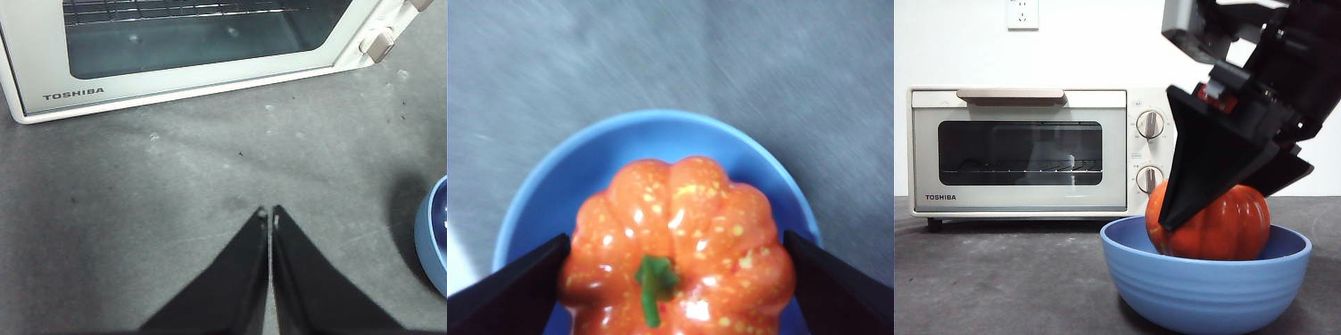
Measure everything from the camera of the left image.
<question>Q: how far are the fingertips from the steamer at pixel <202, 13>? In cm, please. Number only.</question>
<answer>33.2</answer>
